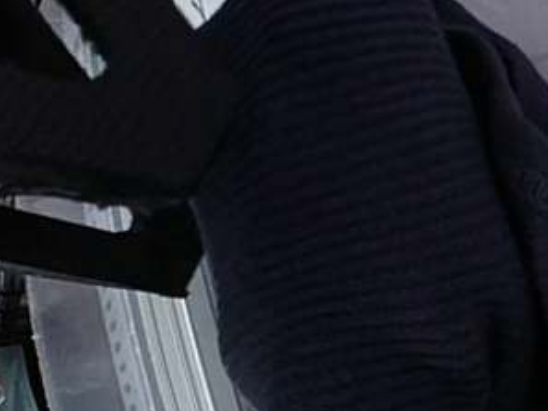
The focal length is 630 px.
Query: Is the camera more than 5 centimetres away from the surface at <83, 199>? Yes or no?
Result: Yes.
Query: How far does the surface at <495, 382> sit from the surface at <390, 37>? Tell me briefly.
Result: Somewhere around 4.5 centimetres.
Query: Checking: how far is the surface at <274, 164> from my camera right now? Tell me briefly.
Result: Maybe 7.5 centimetres.
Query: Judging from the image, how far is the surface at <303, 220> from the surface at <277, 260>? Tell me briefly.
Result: My estimate is 0.6 centimetres.
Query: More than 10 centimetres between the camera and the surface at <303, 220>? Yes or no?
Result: No.
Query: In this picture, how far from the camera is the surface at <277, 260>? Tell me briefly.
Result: The camera is 7.4 centimetres from the surface at <277, 260>.
